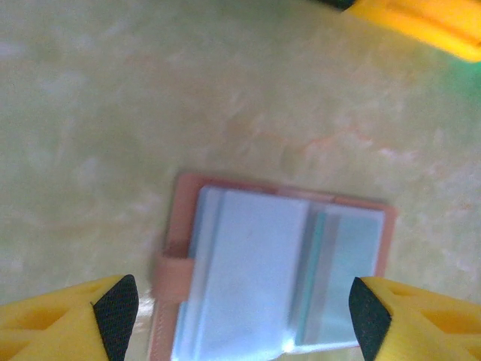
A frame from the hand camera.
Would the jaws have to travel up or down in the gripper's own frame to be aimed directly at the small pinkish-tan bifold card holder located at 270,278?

It's down in the gripper's frame.

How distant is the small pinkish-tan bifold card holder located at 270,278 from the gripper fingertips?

0.079 meters in a straight line.

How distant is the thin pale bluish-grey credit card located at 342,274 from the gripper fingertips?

0.122 meters in a straight line.

